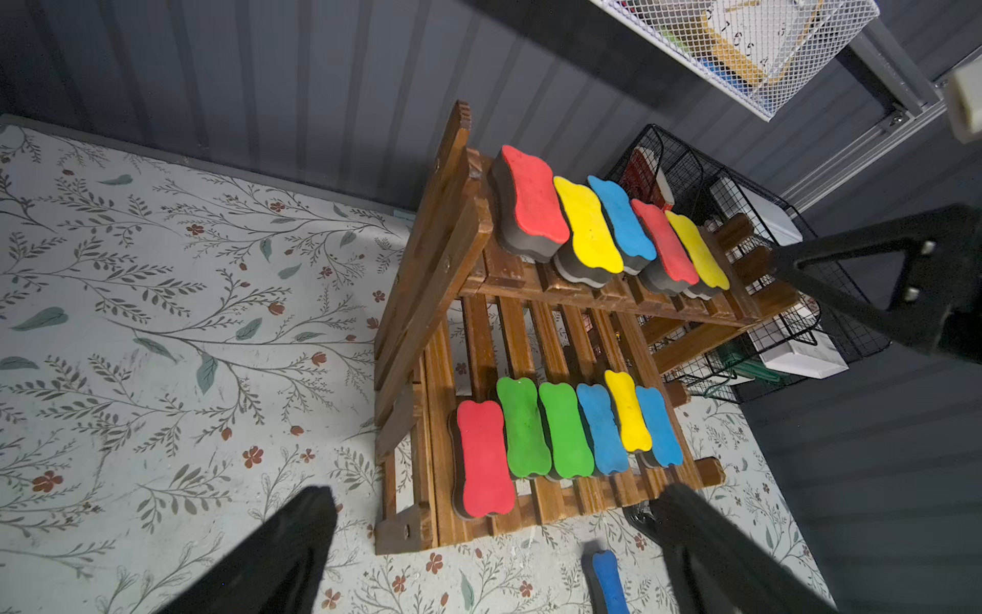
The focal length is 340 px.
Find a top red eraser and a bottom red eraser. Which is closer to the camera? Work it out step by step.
Top red eraser: at (540, 218), depth ≈ 18.7 cm
Bottom red eraser: at (489, 489), depth ≈ 22.2 cm
Compare the depths: 18.7 < 22.2
Closer: top red eraser
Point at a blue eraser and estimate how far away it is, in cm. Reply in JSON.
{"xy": [595, 397], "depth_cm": 30.1}
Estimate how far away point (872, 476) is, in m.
0.563
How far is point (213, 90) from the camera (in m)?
0.405
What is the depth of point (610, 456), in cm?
27.9
